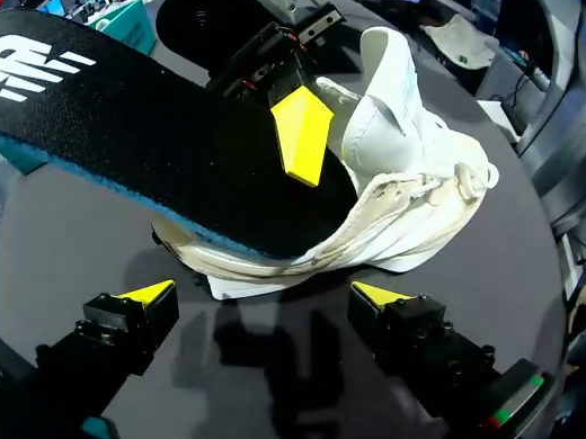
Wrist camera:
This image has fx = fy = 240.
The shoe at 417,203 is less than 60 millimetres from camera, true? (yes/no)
no
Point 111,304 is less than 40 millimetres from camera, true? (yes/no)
no
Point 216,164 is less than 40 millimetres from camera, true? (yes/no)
no
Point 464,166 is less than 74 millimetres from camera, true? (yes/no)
no
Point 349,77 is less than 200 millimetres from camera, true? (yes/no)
no
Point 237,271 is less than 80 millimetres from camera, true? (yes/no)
no
